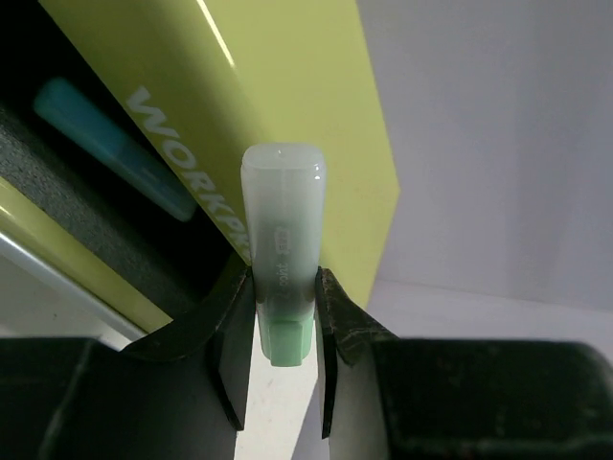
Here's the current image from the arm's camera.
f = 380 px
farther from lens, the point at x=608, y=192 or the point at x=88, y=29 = point at x=608, y=192
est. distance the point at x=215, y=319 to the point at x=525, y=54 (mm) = 419
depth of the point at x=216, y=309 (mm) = 98
